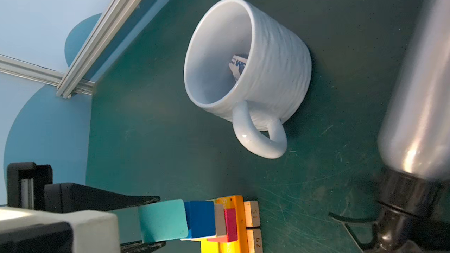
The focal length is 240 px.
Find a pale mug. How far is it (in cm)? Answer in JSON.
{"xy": [257, 101], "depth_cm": 20.2}
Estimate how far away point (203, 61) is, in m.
0.25
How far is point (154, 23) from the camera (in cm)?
49.9
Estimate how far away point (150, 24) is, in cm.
51.6
